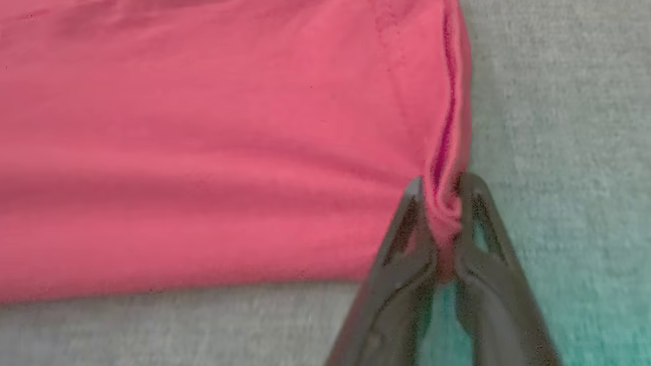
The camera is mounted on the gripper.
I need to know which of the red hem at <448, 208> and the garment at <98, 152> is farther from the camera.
the garment
